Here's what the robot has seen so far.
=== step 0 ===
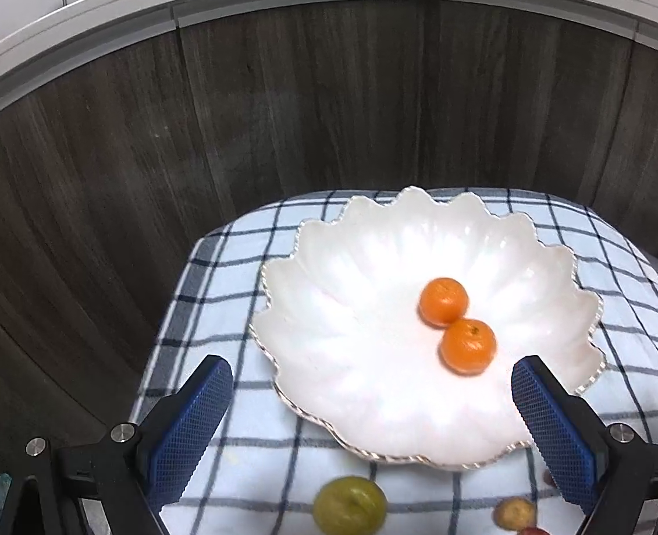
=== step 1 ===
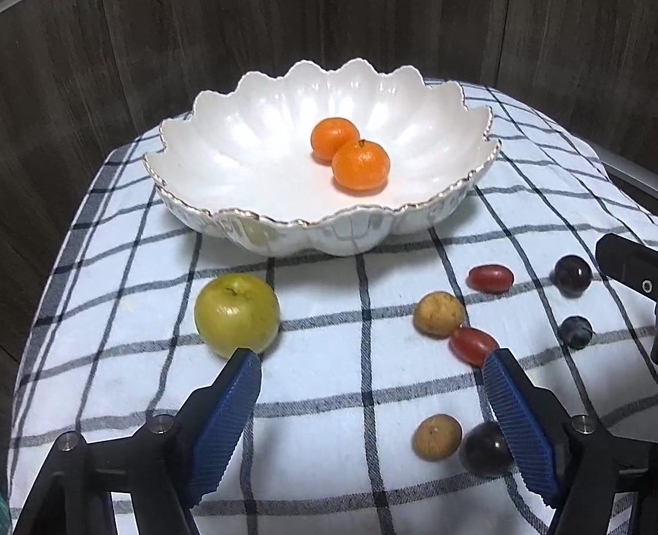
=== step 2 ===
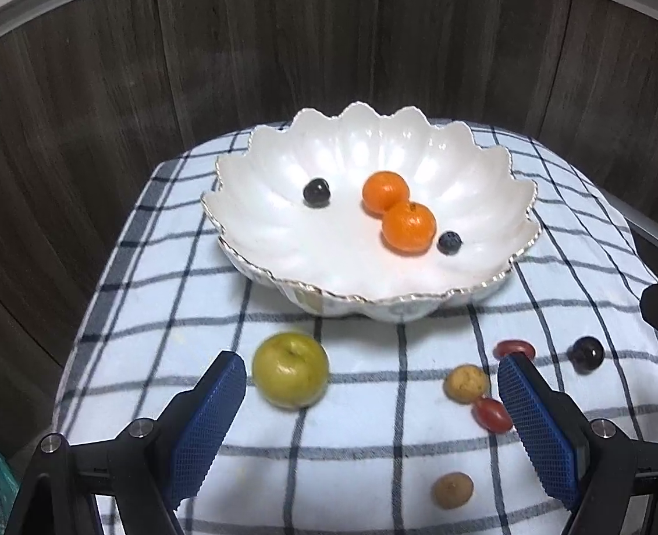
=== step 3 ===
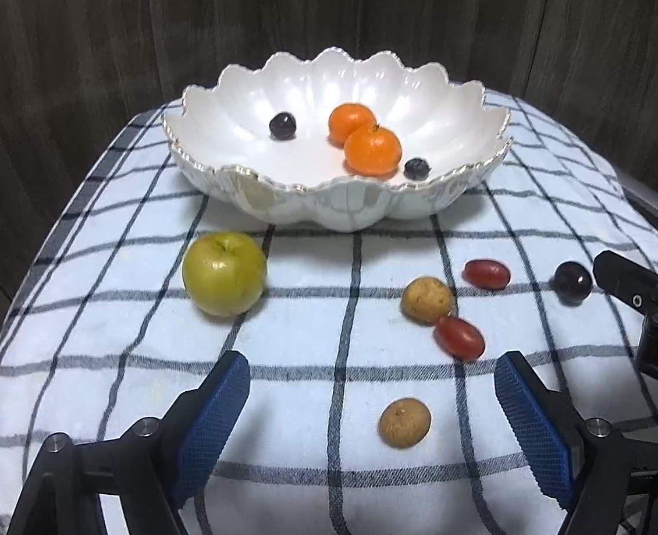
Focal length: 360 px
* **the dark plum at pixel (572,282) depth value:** 18.8 cm
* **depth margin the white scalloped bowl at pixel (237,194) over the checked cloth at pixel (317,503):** 6.5 cm
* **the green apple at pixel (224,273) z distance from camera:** 17.7 cm
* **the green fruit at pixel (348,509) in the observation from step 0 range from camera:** 17.9 cm
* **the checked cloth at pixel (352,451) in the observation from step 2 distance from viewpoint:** 19.9 cm
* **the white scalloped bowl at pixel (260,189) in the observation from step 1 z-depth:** 30.2 cm
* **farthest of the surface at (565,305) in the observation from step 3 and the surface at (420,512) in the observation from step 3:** the surface at (565,305) in the observation from step 3
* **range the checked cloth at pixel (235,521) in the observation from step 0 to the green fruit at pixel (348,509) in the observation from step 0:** 9.5 cm
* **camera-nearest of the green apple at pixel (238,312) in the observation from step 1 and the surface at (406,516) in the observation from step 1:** the surface at (406,516) in the observation from step 1
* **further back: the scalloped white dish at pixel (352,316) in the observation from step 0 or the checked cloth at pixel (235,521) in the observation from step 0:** the scalloped white dish
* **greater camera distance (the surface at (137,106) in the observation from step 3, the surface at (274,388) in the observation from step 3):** the surface at (137,106) in the observation from step 3
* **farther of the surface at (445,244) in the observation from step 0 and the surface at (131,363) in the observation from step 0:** the surface at (131,363) in the observation from step 0
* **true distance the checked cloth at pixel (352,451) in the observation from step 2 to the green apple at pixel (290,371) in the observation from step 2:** 6.4 cm
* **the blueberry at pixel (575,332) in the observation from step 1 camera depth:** 17.4 cm
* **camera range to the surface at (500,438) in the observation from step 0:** 20.9 cm
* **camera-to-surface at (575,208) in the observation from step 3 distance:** 26.1 cm
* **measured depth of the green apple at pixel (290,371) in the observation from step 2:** 19.8 cm
